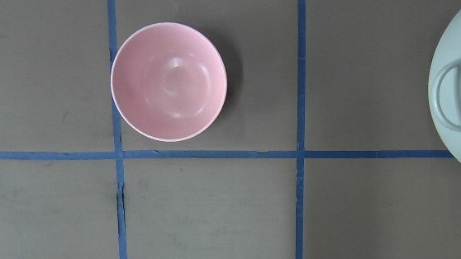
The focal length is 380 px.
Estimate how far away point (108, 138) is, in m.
0.504
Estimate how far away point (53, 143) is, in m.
0.508
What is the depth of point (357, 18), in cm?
47.3
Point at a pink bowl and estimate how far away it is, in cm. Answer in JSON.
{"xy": [168, 77], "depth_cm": 48.2}
